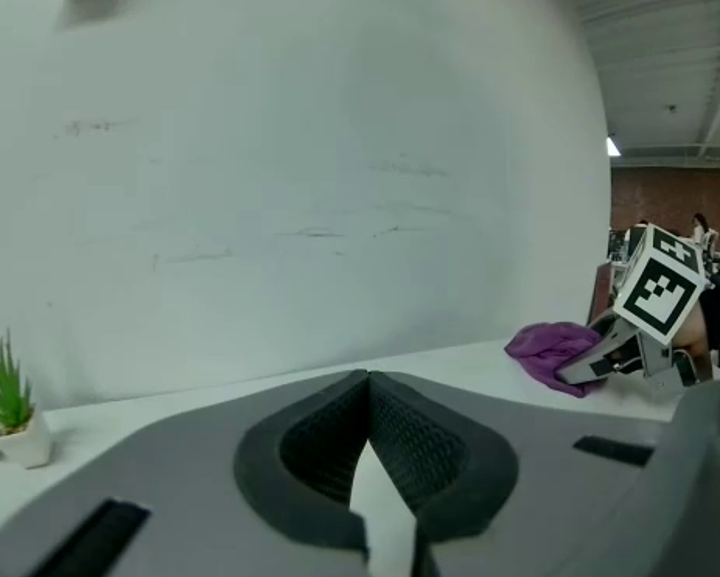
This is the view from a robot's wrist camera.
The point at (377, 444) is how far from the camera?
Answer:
4 in
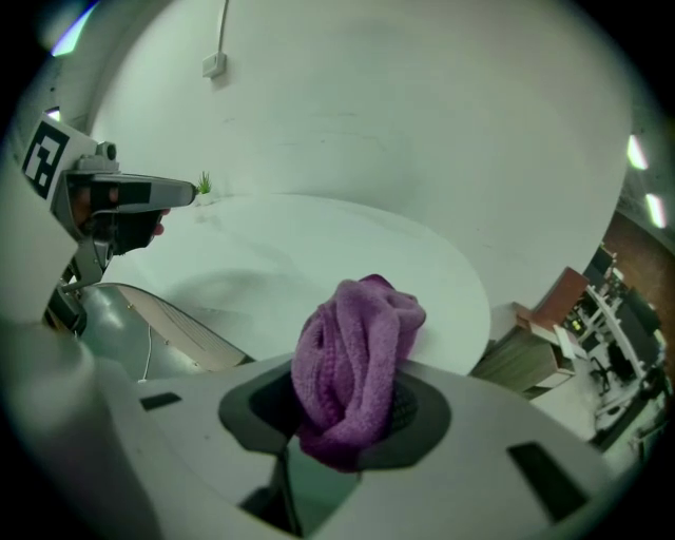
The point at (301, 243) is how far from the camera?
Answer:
10 in
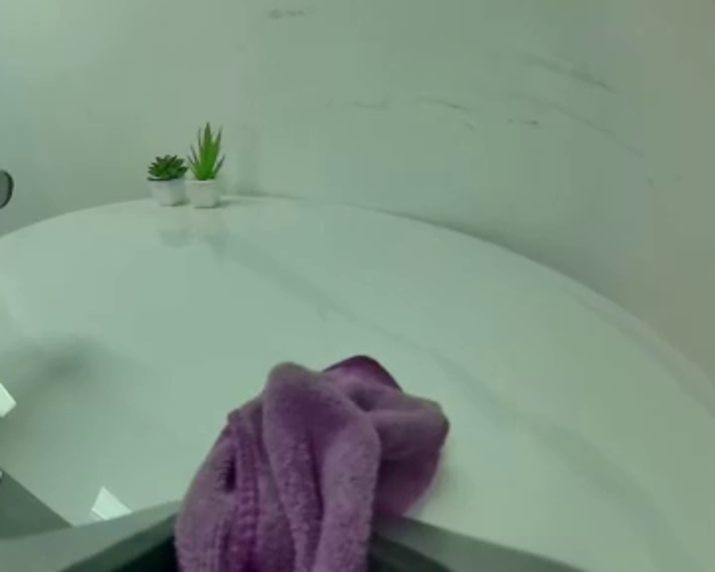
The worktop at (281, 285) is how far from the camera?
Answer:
10 in
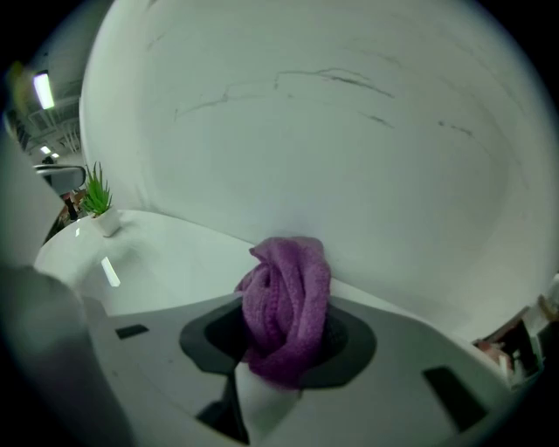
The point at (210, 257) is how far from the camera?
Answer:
6 in
